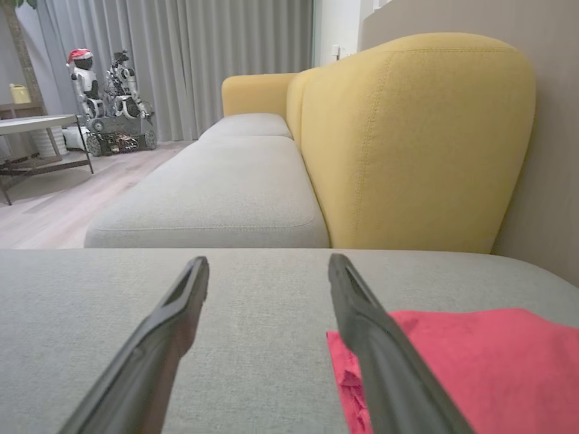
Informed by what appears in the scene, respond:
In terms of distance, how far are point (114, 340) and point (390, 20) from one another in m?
1.42

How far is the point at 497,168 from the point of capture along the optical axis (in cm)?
54.0

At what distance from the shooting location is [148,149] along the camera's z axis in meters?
3.18

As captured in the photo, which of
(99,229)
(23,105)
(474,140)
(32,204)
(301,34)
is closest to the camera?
(474,140)

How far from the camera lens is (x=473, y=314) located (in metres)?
0.29

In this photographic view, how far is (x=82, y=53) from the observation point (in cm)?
304.1

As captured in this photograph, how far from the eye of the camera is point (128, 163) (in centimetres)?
266.0

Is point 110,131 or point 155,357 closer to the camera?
point 155,357

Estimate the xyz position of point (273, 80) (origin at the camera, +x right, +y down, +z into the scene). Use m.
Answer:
(-0.148, -1.206, 2.721)

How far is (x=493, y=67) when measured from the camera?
492mm

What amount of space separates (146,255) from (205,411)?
299 millimetres

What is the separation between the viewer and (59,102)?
341.0 cm

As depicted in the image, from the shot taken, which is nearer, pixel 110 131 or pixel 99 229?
pixel 99 229

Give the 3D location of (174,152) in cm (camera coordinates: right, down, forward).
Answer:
(-119.3, -67.1, 304.5)

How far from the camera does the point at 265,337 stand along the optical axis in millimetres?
279

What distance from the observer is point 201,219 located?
641 millimetres

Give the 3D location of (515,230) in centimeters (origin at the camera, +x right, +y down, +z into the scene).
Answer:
(42.3, 2.6, 58.3)

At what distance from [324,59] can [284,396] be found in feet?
9.27

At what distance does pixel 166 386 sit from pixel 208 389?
0.19 meters

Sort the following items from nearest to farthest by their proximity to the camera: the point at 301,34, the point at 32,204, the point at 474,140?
the point at 474,140 < the point at 32,204 < the point at 301,34

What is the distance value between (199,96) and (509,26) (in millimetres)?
3466

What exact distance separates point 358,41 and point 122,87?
2.57m

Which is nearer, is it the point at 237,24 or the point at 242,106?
the point at 242,106
